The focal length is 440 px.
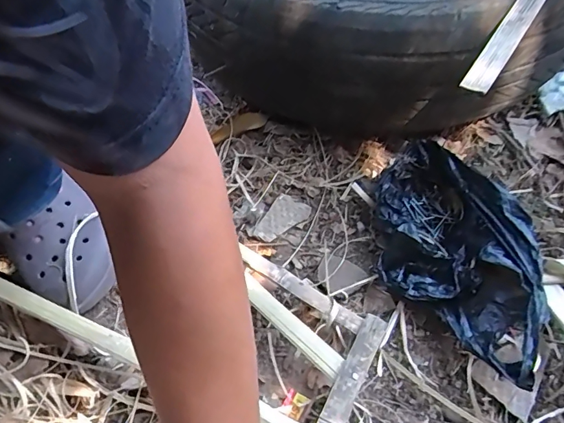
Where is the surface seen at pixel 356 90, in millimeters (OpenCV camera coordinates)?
(82, -134, 483)

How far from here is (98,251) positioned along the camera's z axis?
1.560 ft

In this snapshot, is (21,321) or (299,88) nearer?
(21,321)

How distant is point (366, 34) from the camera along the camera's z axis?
0.431 meters

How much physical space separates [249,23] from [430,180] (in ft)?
0.908

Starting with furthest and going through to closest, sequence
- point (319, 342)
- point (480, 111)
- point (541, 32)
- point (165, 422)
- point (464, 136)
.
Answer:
1. point (464, 136)
2. point (480, 111)
3. point (541, 32)
4. point (319, 342)
5. point (165, 422)

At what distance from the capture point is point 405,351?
0.447m

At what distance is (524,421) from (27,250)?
1.699ft

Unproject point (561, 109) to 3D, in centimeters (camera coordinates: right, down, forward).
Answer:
(38.7, -14.1, 61.5)

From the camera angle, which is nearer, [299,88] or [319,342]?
[319,342]

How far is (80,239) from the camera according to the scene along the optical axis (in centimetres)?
47.3

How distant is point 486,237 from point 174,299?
0.365 meters

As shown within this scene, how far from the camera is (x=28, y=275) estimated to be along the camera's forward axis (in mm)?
452

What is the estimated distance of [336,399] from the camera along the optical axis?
14.74 inches

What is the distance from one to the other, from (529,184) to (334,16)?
32.7 cm

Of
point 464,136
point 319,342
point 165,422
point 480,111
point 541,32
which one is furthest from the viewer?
point 464,136

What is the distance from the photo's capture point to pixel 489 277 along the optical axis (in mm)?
457

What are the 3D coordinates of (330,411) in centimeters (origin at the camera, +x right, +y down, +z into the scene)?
(4.0, 16.8, 36.7)

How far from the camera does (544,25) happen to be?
18.56 inches

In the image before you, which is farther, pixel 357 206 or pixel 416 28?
pixel 357 206

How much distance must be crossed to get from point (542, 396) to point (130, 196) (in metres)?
0.434

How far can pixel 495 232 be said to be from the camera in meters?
0.447

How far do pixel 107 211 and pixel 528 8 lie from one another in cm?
43.9
